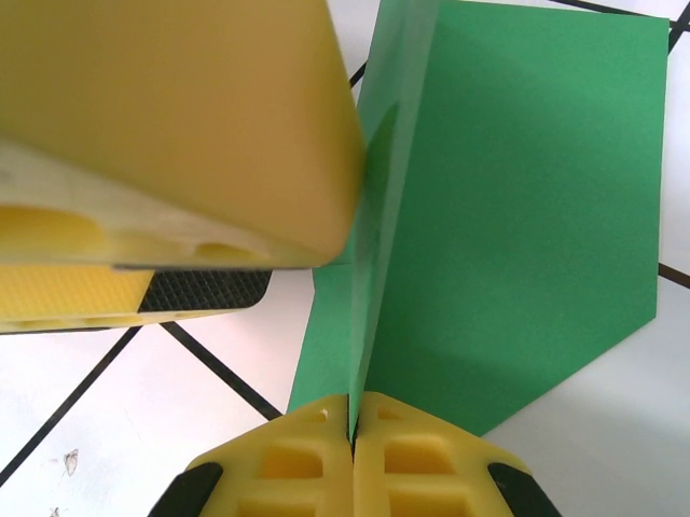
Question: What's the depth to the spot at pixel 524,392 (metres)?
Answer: 0.114 metres.

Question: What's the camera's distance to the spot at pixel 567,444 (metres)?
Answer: 0.109 metres.

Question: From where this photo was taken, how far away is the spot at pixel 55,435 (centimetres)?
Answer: 13.8 centimetres.

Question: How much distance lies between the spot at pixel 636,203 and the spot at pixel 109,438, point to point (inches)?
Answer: 7.1 inches.

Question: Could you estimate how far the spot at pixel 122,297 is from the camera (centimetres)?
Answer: 7.5 centimetres.

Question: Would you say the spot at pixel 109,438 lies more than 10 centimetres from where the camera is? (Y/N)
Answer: Y.

